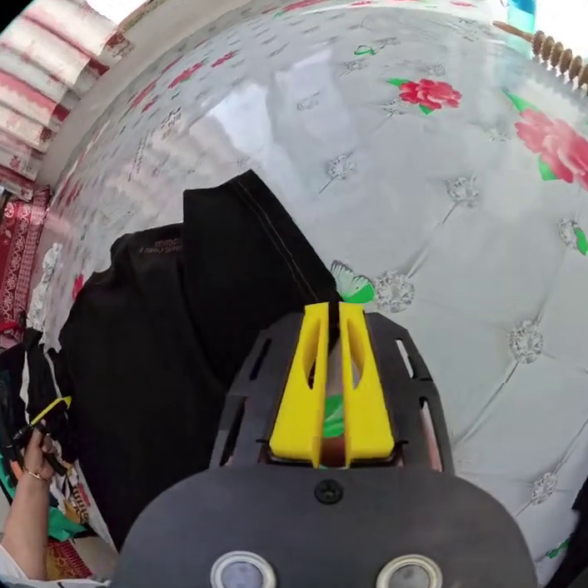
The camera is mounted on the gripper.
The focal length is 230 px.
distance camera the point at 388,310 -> From where the picture was taken, the point at 388,310 is about 17.9 centimeters away.
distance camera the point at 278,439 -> The depth of the point at 278,439 is 5.9 centimeters.
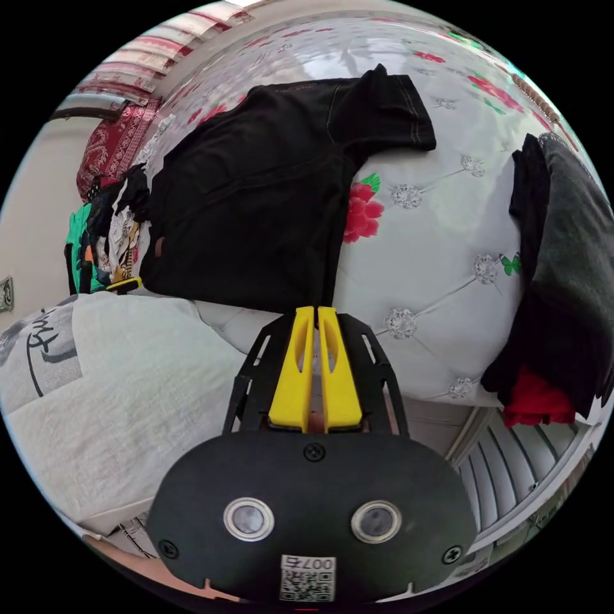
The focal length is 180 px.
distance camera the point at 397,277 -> From where the picture was taken, the point at 397,277 is about 18.9 centimeters away.
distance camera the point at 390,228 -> The depth of the point at 390,228 is 18.5 centimeters.
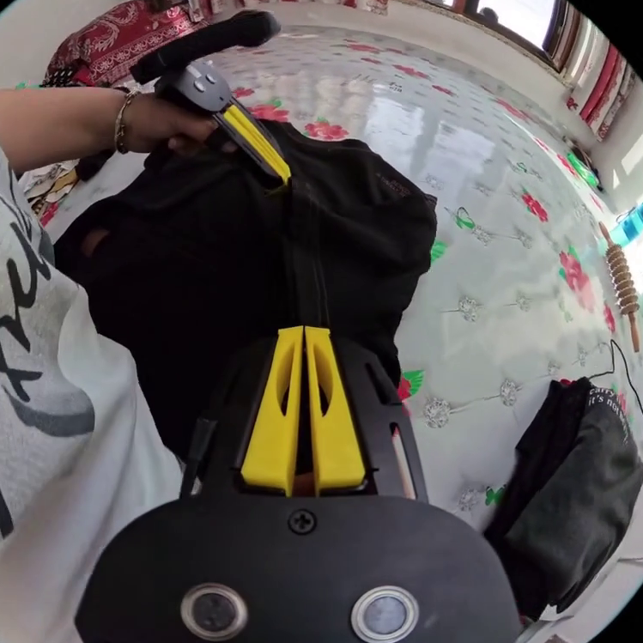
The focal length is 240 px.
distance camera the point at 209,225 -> From where the picture was taken, the point at 209,225 is about 29.9 centimeters away.
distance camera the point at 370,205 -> The depth of the point at 370,205 is 31.7 centimeters.
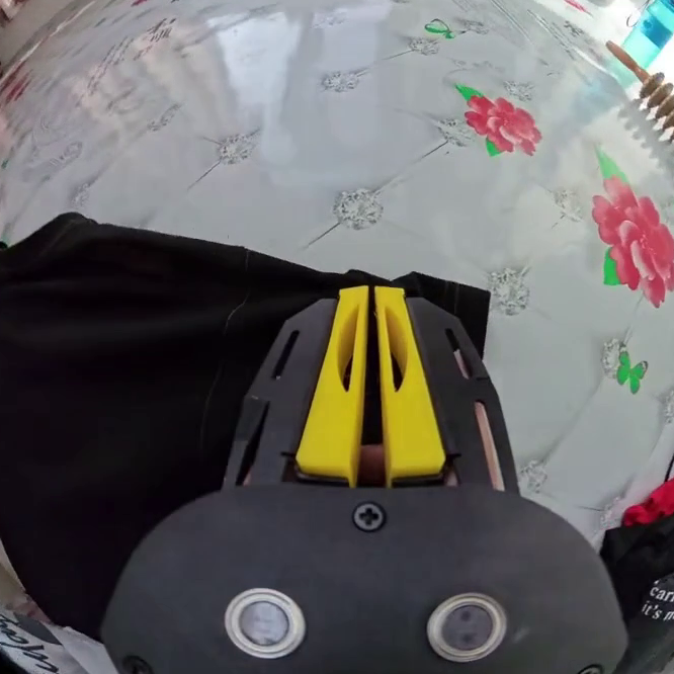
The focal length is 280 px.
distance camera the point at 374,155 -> From where the picture was taken, the point at 374,155 is about 19.8 centimeters away.
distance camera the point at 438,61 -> The depth of the point at 438,61 is 20.4 centimeters.
